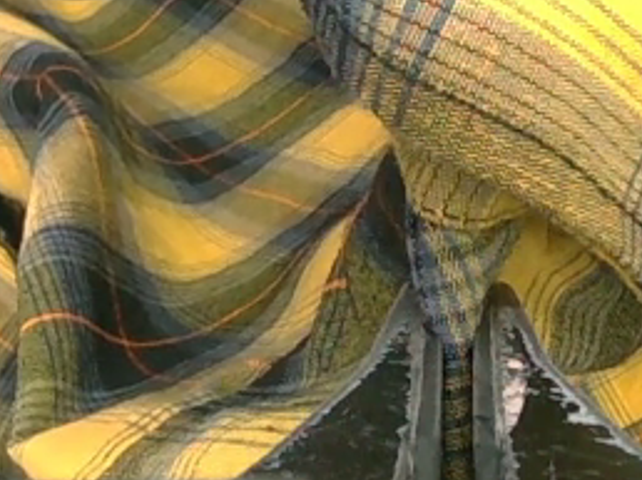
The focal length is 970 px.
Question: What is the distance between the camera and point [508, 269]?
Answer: 5.0 inches

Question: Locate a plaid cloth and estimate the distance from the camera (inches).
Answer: [486, 46], 4.0 inches

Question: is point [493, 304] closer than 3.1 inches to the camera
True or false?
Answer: false

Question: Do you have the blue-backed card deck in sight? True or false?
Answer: false

